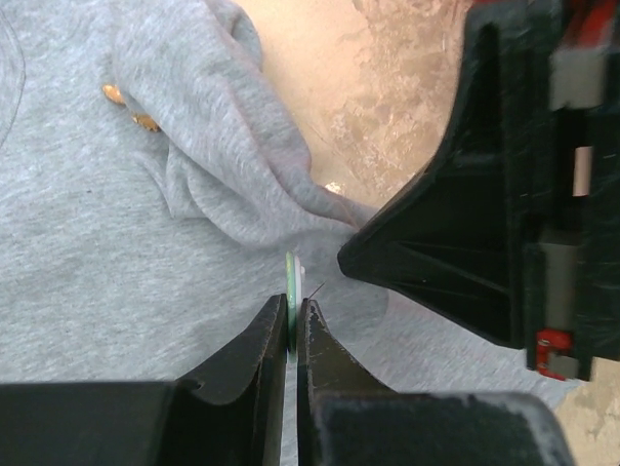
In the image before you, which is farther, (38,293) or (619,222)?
(38,293)

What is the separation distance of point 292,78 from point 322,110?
0.096 feet

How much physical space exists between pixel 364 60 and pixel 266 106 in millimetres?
126

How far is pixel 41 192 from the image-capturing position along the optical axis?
0.218 meters

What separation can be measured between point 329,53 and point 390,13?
0.208ft

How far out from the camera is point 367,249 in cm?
16.0

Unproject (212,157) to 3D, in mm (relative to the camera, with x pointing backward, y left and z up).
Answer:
(-179, 43, 33)

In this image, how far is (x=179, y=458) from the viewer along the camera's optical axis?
0.112 ft

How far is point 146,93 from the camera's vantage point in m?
0.191

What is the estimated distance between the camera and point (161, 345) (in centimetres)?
21.1

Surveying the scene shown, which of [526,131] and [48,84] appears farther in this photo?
[48,84]

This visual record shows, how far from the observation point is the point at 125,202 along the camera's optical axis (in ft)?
0.719

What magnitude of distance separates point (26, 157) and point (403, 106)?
234 mm

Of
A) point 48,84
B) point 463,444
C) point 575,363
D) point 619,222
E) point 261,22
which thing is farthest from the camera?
point 261,22

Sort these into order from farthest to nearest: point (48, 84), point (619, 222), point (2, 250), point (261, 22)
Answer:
point (261, 22) > point (48, 84) > point (2, 250) > point (619, 222)

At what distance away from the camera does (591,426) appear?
0.251 m

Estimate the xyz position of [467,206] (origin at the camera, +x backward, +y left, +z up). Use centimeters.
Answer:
(-12.0, -4.8, 0.8)

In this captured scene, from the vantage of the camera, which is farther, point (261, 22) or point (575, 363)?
point (261, 22)

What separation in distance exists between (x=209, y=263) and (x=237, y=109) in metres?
0.089

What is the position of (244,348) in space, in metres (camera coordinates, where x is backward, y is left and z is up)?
(-0.094, 0.015, -0.027)

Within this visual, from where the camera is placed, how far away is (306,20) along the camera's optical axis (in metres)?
0.281

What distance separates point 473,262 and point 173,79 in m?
0.152

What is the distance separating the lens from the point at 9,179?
0.216 metres
